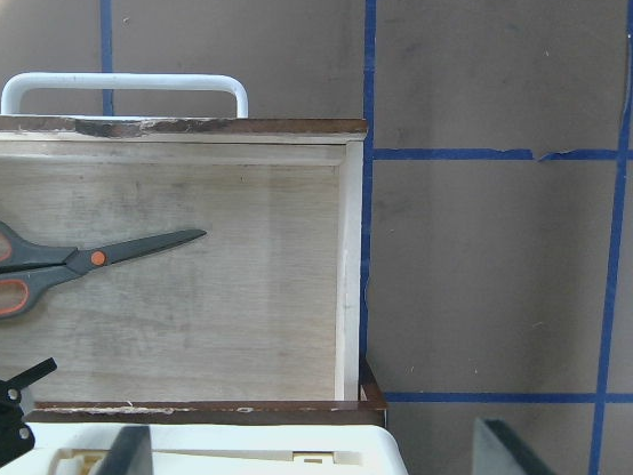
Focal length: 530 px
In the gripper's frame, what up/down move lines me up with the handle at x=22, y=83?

up by 14.0 centimetres

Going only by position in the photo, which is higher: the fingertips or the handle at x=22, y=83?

the handle at x=22, y=83

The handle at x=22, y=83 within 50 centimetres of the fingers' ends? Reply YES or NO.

YES

